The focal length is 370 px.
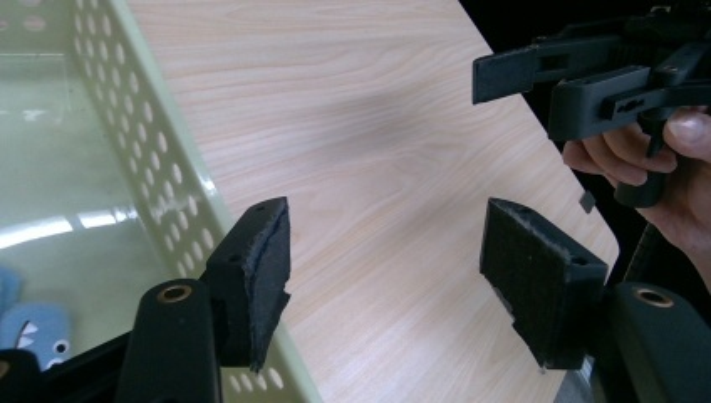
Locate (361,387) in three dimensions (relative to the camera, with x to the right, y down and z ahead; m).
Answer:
(0.004, 0.117, 0.229)

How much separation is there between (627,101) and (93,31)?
239 millimetres

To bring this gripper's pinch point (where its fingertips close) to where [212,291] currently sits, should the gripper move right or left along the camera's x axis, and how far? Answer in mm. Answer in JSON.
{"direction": "left", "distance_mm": 37}

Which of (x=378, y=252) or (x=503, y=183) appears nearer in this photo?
(x=378, y=252)

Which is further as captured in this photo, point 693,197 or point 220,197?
point 693,197

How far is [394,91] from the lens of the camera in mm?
372

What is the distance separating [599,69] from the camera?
0.666 ft

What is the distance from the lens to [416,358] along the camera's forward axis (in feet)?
0.849

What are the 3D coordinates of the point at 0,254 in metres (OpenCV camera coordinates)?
(-0.158, 0.023, 0.161)

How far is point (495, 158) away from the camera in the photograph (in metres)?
0.428

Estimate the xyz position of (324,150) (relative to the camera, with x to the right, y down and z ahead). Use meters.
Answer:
(-0.025, -0.041, 0.290)

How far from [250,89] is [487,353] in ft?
0.923

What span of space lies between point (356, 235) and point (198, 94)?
14.9 cm

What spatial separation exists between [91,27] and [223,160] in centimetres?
9.6

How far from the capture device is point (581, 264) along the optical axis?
0.069 m

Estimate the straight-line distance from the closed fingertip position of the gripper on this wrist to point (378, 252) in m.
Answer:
0.168

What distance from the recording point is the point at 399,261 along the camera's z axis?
0.287 metres

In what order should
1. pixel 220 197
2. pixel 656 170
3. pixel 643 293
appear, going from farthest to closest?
pixel 656 170, pixel 220 197, pixel 643 293

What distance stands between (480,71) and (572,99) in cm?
6.1

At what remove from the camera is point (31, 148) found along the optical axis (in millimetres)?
182

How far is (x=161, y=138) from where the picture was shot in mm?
151

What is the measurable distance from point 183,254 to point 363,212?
0.146m

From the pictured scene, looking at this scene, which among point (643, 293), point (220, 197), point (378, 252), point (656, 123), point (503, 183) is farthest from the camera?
point (503, 183)

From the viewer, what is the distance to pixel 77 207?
0.600 feet

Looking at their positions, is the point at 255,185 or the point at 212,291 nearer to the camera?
the point at 212,291

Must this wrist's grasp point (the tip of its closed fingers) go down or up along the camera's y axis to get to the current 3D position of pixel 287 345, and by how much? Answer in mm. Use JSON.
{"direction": "down", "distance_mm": 44}

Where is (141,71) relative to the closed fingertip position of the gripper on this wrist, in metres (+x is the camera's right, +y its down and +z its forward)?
(-0.096, -0.060, 0.032)
